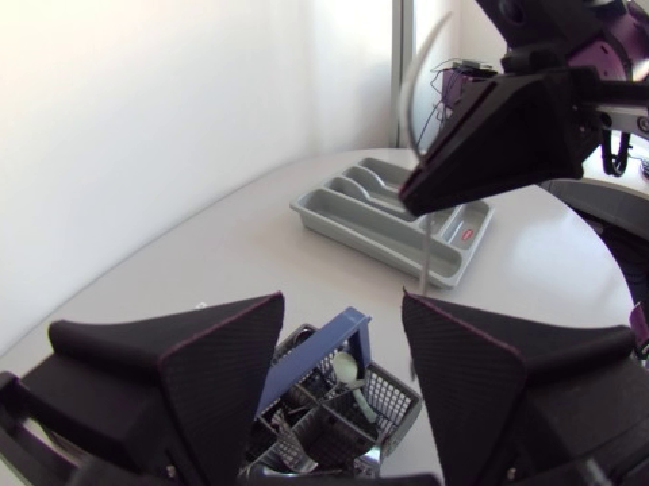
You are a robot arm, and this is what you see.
the spot at pixel x=276, y=141 behind the basket at x=329, y=397 (depth) = 59 cm
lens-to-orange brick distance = can't see any orange brick
lens-to-spot at pixel x=199, y=62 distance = 57 cm
